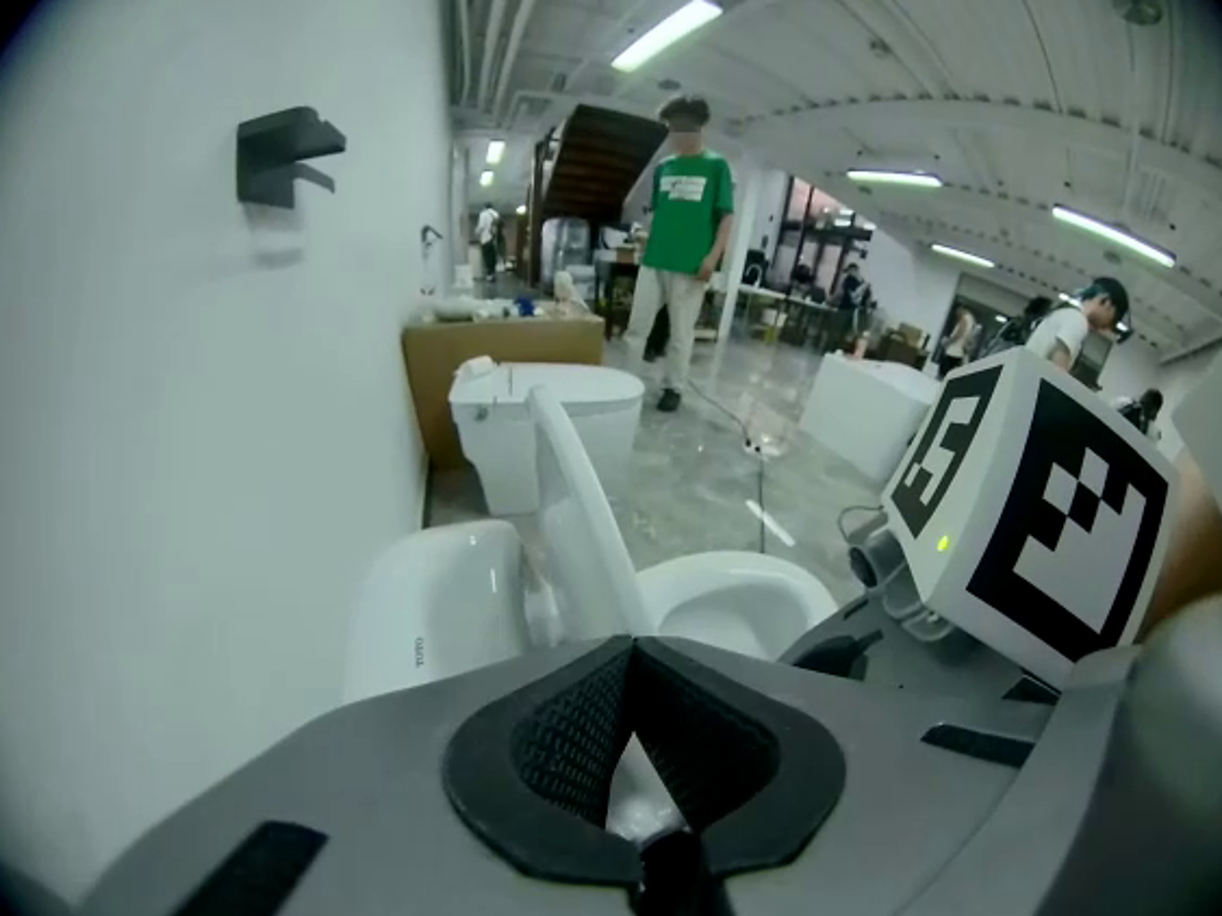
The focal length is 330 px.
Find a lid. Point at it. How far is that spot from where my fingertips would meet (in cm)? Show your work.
Where the fingertips would meet: at (648, 626), depth ≈ 11.0 cm
Lid: at (584, 389), depth ≈ 109.5 cm
Ahead = object depth − fingertip depth = 109.5 − 11.0 = 98.5 cm
Right of the fingertips ≈ -14.9 cm
Down from the fingertips ≈ -34.8 cm
Total distance = √(ahead² + right² + down²) = √(98.5² + (-14.9)² + (-34.8)²) = 105.5 cm
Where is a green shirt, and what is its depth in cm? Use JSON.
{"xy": [691, 192], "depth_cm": 151.4}
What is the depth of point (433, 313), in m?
1.11
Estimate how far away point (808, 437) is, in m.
2.09
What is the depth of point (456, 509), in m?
1.20
